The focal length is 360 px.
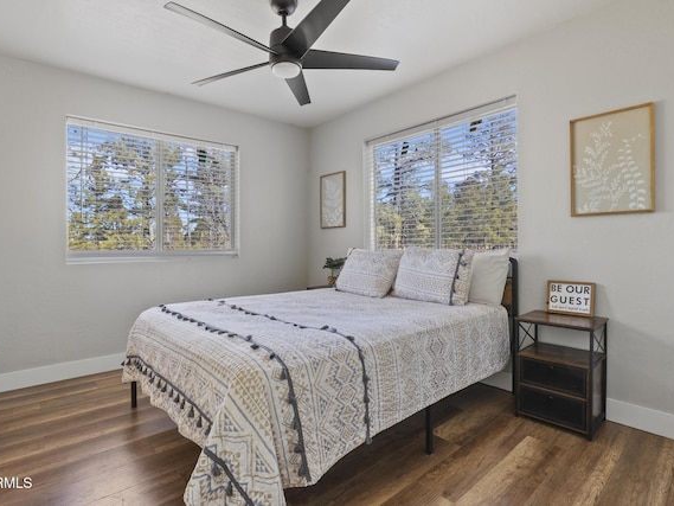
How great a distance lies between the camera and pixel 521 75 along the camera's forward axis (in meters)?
2.80

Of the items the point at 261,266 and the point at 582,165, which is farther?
the point at 261,266

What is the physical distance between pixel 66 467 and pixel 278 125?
386 centimetres

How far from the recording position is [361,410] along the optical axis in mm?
1644

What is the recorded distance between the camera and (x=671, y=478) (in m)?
1.79

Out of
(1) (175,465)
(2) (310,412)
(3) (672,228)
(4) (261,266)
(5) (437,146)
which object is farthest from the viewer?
(4) (261,266)

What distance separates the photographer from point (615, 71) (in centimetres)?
237

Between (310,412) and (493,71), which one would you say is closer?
(310,412)

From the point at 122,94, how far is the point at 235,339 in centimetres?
296

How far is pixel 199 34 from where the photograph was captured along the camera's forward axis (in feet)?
8.43

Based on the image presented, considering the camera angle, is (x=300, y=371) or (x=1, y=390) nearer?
(x=300, y=371)

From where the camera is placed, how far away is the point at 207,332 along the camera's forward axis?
5.94 feet

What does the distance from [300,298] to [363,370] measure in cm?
135

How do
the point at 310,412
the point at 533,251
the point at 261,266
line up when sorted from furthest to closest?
the point at 261,266
the point at 533,251
the point at 310,412

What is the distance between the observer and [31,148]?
2911 mm

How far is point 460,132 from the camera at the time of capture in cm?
323

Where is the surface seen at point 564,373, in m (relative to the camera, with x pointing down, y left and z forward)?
(0.76, -1.43, 2.33)

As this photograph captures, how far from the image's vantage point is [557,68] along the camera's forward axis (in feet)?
8.58

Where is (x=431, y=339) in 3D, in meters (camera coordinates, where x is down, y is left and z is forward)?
(0.49, -0.53, 2.06)

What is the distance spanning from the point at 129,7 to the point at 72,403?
2.73 meters

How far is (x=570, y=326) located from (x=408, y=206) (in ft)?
6.00

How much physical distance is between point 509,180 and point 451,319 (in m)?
1.35

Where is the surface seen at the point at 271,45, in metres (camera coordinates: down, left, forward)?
(-1.22, 0.39, 2.13)
